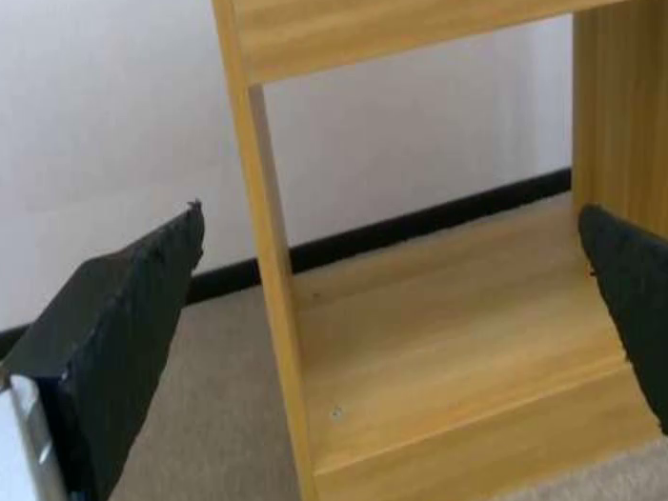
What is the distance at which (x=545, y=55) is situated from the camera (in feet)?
3.358

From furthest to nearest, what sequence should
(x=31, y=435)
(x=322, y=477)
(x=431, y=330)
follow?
(x=431, y=330)
(x=322, y=477)
(x=31, y=435)

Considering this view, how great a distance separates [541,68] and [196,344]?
875mm

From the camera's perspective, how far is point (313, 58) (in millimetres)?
373

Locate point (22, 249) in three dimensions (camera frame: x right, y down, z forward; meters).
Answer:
(-0.646, -0.003, 0.993)

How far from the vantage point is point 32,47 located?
0.900m

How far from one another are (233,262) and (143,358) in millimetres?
987

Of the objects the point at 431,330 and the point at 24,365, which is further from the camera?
the point at 431,330

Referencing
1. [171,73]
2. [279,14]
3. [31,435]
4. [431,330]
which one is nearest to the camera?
[31,435]

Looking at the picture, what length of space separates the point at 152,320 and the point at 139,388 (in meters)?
0.011

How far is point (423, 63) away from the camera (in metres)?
0.986

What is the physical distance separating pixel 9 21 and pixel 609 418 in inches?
43.08

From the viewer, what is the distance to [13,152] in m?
0.945

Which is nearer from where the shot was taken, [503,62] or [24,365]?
[24,365]

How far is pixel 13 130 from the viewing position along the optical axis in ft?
3.063

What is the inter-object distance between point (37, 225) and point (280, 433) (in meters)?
0.658

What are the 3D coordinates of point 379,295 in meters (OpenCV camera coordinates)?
(0.072, 0.052, 0.731)

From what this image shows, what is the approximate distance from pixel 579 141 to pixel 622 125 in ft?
0.342

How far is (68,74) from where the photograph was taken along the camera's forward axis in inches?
36.25

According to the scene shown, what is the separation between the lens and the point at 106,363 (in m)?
0.082

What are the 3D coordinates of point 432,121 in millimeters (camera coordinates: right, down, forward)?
(221, -219, 1031)

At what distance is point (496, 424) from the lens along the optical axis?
1.647 feet

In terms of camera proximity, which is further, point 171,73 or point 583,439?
point 171,73
